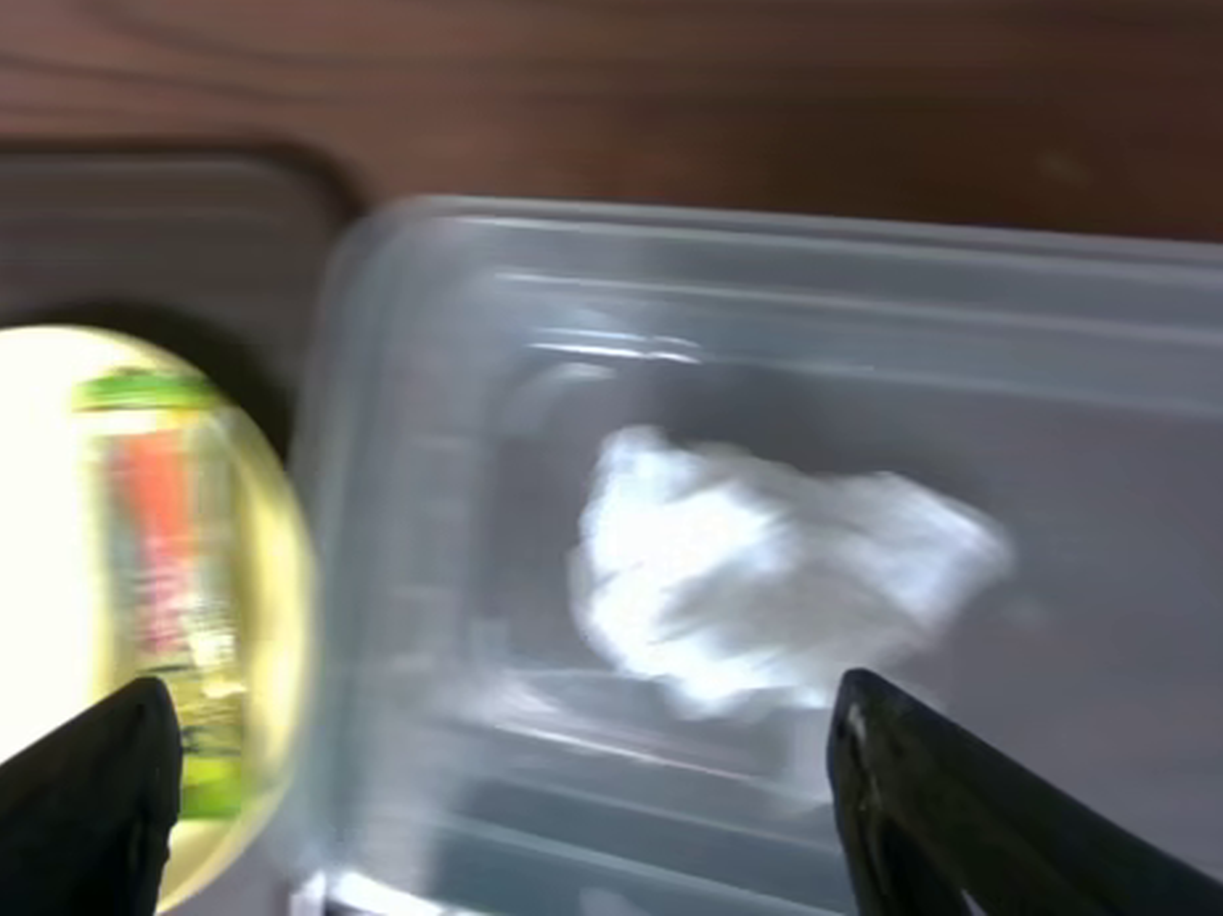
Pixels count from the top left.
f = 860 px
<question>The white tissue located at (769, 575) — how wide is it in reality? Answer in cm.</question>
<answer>6.2 centimetres.</answer>
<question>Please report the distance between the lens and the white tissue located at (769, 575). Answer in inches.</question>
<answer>8.7 inches.</answer>
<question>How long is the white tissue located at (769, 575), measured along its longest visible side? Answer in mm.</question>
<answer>99 millimetres.</answer>
